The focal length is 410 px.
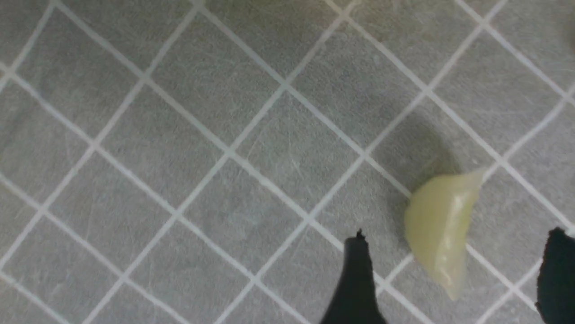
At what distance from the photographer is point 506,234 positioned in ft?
0.636

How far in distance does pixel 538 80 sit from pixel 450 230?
0.081 meters

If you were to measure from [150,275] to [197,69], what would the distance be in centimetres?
10.0

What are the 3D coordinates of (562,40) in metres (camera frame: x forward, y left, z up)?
(0.183, -0.119, 0.058)

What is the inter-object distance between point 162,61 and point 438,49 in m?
0.123

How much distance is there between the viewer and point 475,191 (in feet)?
0.562

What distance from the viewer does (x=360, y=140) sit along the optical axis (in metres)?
0.188

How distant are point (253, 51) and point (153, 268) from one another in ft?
0.369

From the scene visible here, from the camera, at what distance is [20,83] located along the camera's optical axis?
0.605 ft

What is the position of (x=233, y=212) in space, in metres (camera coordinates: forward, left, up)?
(0.192, 0.030, -0.020)

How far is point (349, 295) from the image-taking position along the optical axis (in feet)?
0.286

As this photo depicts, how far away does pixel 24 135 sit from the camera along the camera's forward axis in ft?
0.617

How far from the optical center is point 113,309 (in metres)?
0.200

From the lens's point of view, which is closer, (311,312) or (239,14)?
(239,14)

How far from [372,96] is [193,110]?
0.081m

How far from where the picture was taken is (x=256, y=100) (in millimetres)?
185

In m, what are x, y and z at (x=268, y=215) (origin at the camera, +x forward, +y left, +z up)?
(0.193, 0.013, -0.022)

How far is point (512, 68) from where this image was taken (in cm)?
18.4

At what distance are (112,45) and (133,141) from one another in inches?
1.69
